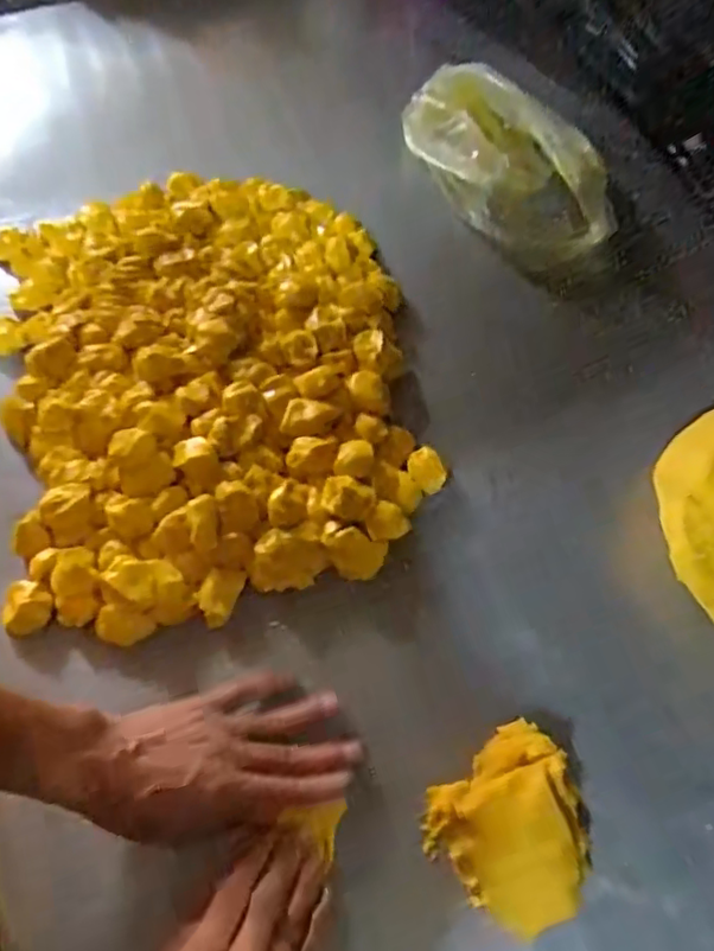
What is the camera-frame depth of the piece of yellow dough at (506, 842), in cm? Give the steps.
Opposite edges: (444, 783), (567, 921)
Real size across the view ≈ 12.3 cm
Size in the image = sqrt((567 - 444)^2 + (921 - 783)^2) = 185 px
Focal length ≈ 680 px
Distance from the camera = focal length * real size / size in the image = 680 * 12.3 / 185 = 45.2 cm
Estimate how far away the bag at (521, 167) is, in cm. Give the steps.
Opposite edges: (412, 94), (608, 239)
Real size across the view ≈ 26.2 cm
Size in the image = sqrt((608 - 412)^2 + (239 - 94)^2) = 244 px
Distance from the camera = focal length * real size / size in the image = 680 * 26.2 / 244 = 73.0 cm
